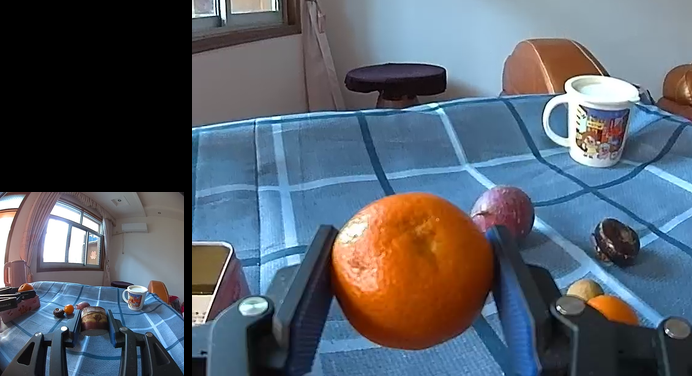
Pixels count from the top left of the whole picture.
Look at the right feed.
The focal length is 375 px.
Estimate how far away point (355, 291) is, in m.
0.09
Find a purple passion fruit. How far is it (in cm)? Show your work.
Position in the image: (509, 202)
Edge pixels: (474, 202), (534, 219)
Size in the image = √((534 - 474)² + (219 - 202)²) = 62 px
True size ≈ 4.9 cm
Depth = focal length × true size / size in the image = 375 × 4.9 / 62 = 29.6 cm
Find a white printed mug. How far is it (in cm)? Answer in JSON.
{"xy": [596, 121], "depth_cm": 40.8}
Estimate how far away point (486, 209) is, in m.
0.28
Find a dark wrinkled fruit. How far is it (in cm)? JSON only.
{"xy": [616, 240], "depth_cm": 24.7}
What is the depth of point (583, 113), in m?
0.42
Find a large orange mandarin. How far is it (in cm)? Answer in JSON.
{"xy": [415, 289], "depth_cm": 8.5}
